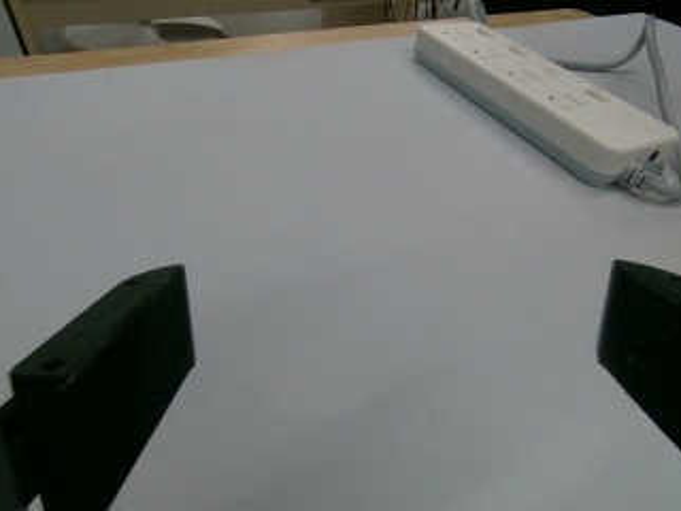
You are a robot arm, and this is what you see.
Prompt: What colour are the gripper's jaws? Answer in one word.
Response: Black

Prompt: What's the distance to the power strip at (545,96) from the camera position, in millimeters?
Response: 313

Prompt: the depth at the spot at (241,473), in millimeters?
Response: 148

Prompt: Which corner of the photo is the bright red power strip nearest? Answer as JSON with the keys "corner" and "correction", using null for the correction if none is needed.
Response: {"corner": "top right", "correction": "The power strip is white and grey, not bright red."}

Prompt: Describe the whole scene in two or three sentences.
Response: Two dark gripper jaws reach in from the left and right over a mostly empty, pale tabletop. A white and grey power strip with a grey cable lies towards the top right. Beyond the table's wooden edge, a bit of furniture and some cables can be seen in the background.

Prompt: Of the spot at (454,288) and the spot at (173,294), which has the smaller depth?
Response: spot at (173,294)

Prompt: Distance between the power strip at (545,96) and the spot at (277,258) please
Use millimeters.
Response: 223

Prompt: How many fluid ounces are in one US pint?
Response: 16 US fluid ounces

